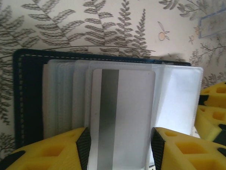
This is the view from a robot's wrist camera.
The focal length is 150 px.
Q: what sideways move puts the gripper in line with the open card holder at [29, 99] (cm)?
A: left: 5.2
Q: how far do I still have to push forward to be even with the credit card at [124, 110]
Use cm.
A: 1.2
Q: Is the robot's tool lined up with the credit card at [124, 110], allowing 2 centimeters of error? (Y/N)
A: Y
